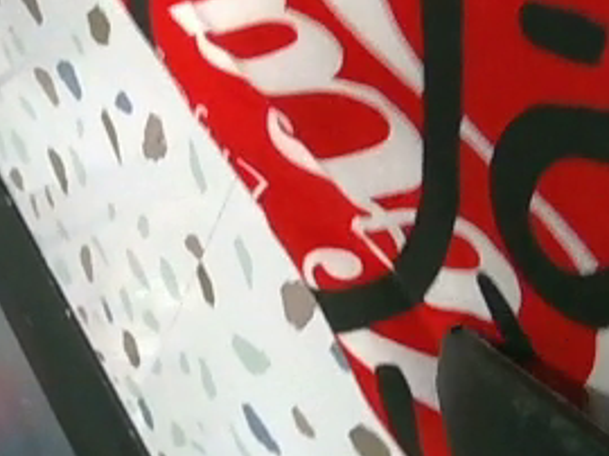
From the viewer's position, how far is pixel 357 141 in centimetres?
13.6

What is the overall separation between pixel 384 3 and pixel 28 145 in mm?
285

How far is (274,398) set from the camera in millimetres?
256

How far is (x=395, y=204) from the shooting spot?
0.136 meters

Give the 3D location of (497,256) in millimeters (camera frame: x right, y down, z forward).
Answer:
(26, 4, 124)

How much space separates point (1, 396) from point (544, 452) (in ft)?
1.904

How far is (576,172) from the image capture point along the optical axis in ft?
0.351

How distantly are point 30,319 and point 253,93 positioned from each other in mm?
350

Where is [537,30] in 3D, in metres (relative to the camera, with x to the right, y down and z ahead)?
(0.025, -0.022, 0.102)

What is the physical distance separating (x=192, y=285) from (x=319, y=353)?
0.065 metres

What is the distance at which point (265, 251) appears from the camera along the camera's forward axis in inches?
8.97

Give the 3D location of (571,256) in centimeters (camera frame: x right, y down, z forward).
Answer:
(3.2, 0.3, 11.3)

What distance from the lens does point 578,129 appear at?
0.104 metres

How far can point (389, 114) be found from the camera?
0.128 meters

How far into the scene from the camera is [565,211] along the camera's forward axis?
4.37 inches

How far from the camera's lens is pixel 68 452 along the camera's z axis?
19.69 inches
